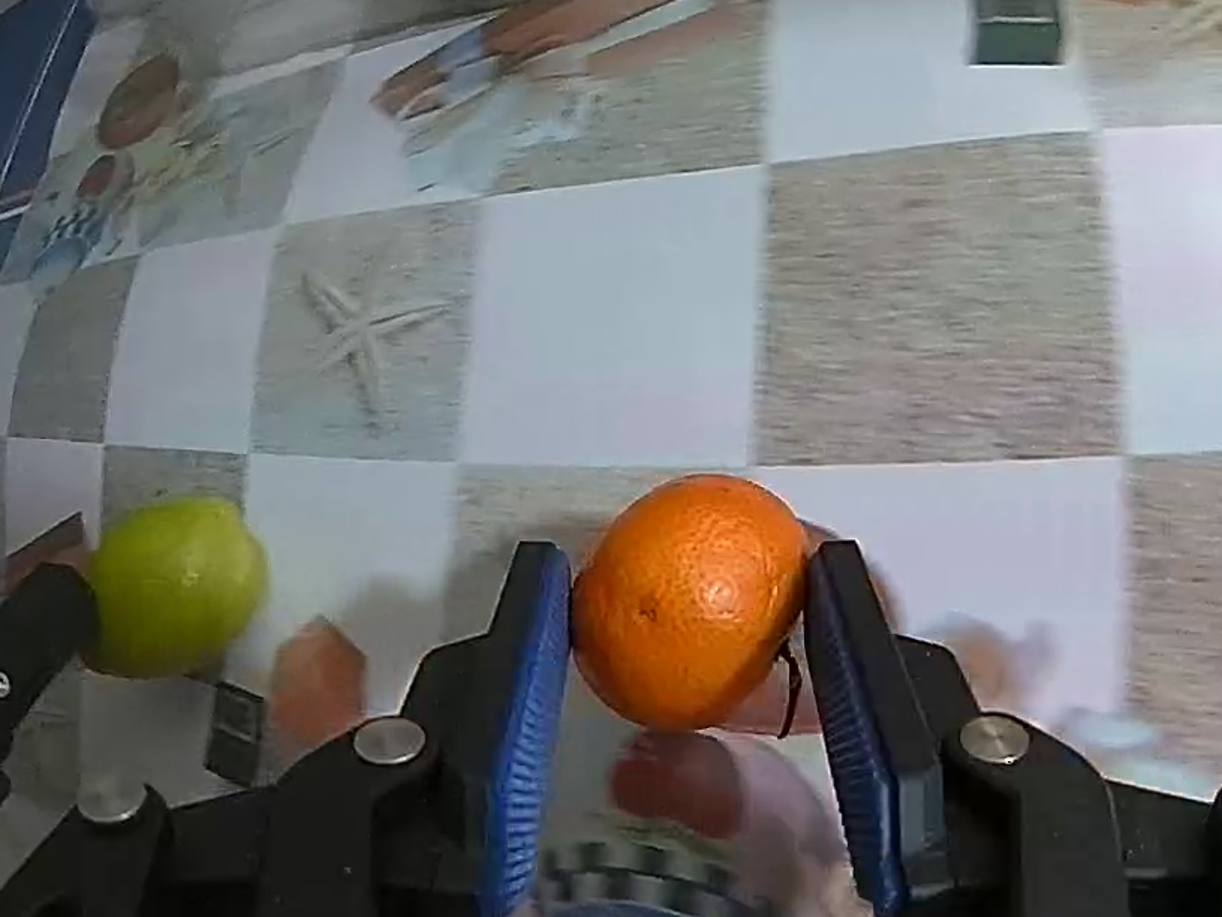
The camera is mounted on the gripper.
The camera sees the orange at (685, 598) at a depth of 0.106 meters.
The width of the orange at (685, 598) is 0.026 meters.
